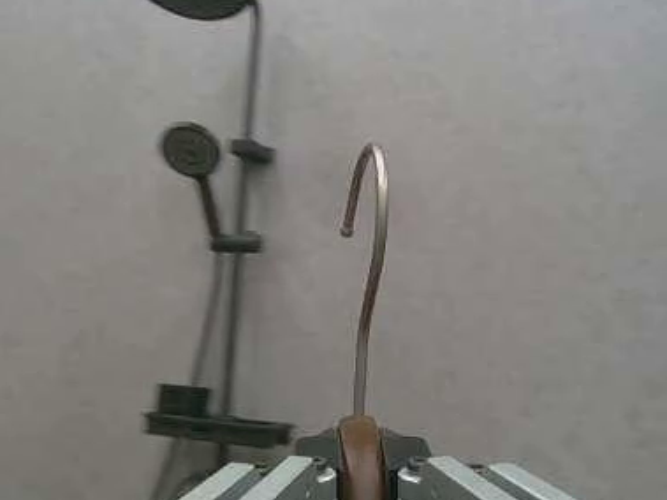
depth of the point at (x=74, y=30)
The camera is 169 centimeters from the point at (x=74, y=30).
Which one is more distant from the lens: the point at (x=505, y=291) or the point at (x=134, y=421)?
The point at (x=134, y=421) is further.
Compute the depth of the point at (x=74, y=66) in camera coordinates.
Estimated at 168 centimeters.
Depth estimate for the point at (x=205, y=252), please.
Around 148 centimeters.
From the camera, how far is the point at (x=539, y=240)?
126 centimeters from the camera.
